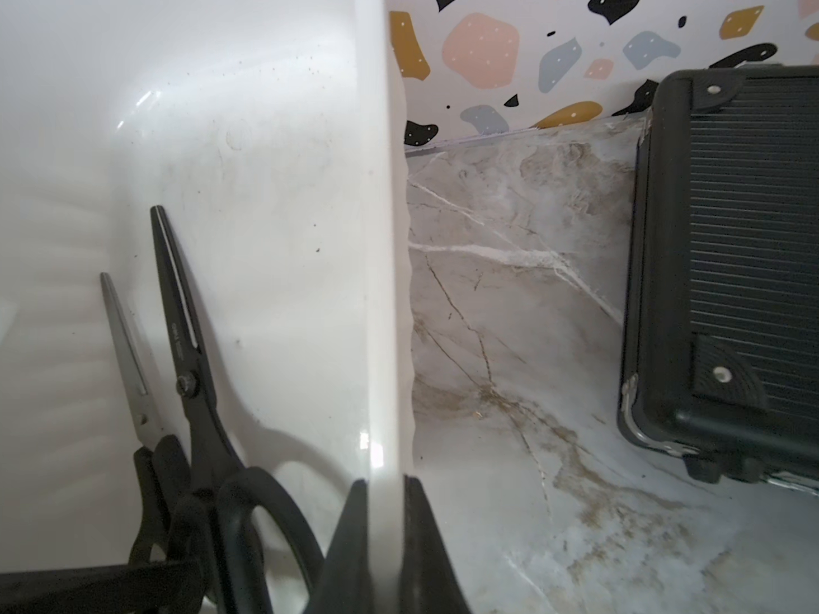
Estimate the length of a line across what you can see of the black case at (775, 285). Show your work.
Real size ≈ 20.3 cm
Opposite edges: (775, 67), (775, 483)
Size in pixels = 483 - 67 = 416 px
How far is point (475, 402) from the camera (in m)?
0.237
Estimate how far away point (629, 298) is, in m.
0.228
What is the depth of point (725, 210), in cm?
18.4
